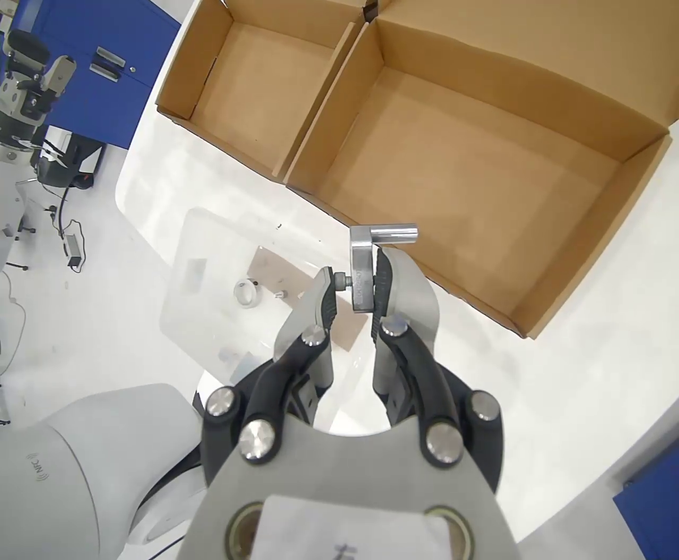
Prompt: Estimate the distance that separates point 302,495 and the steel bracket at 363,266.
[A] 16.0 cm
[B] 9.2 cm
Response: [B] 9.2 cm

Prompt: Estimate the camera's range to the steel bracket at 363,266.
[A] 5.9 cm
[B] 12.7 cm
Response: [B] 12.7 cm

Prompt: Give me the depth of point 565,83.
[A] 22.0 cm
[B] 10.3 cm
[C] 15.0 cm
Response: [A] 22.0 cm

